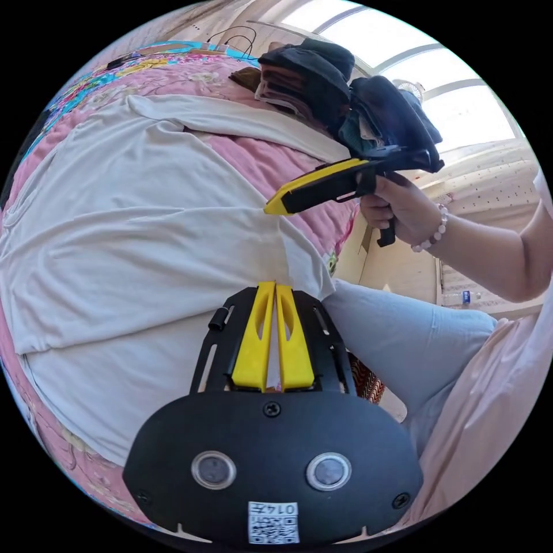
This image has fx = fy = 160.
the spot at pixel column 262, row 428 depth estimate - 40 millimetres.
depth to the spot at pixel column 260, row 403 - 47 millimetres.
camera range to the spot at pixel column 375, row 221 - 172 millimetres.
